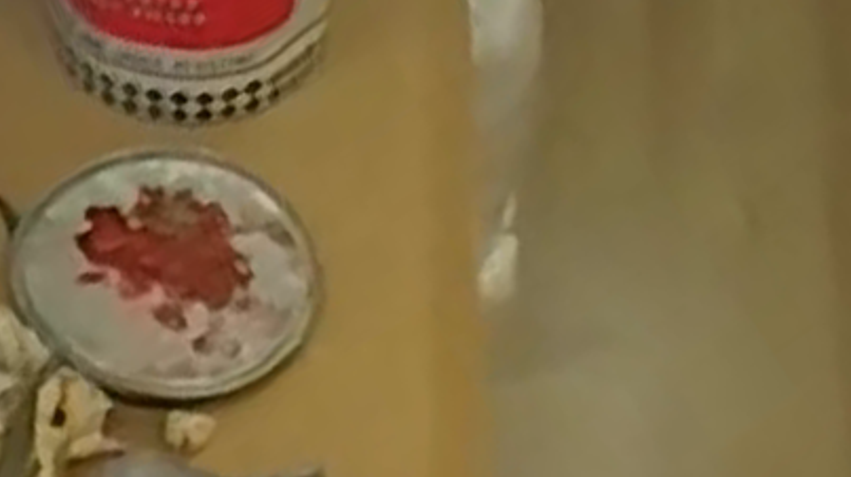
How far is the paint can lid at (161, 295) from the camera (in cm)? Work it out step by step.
Endpoints: (7, 279), (317, 279)
Real span ≈ 15.9 cm
Span in pixels = 317 - 7 = 310 px
Focal length ≈ 1690 px
Distance = focal length * real span / span in pixels = 1690 * 15.9 / 310 = 86.7 cm
